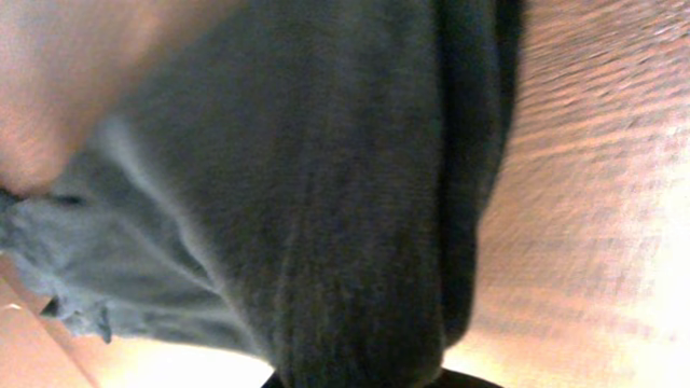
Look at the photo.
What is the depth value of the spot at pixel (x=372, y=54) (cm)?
Maybe 10.7 cm.
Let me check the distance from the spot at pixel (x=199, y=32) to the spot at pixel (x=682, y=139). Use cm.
My estimate is 16.0 cm.
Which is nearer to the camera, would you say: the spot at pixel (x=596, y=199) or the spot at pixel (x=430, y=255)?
The closer one is the spot at pixel (x=596, y=199).
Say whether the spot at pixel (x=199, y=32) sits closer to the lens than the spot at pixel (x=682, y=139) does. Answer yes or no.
no
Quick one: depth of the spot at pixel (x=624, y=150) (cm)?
Estimated at 8.8 cm.
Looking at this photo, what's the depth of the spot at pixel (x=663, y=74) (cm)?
7.8 cm, roughly.
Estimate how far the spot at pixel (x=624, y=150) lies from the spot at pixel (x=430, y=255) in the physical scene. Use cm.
6.3 cm or so.
